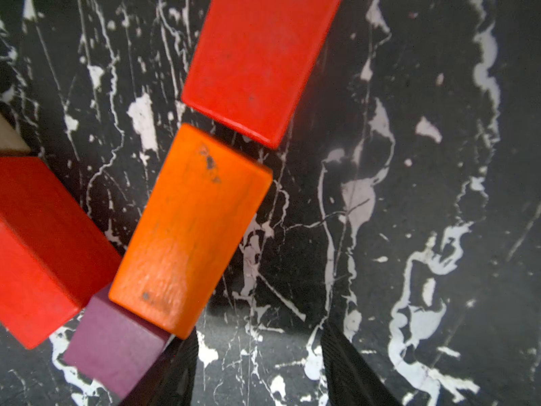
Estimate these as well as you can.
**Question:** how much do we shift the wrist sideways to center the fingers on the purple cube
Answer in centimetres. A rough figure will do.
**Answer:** Left: 5 cm.

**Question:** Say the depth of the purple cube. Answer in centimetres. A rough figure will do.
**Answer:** Approx. 8 cm.

